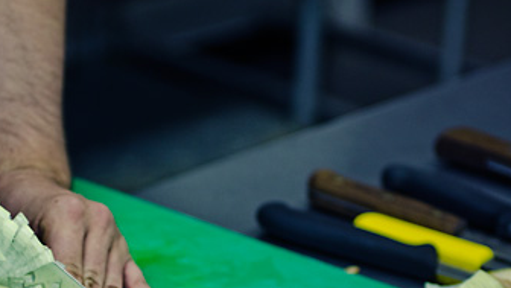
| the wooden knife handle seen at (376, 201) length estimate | 11.5 cm |
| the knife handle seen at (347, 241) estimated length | 12.7 cm |
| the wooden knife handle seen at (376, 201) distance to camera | 99.5 cm |
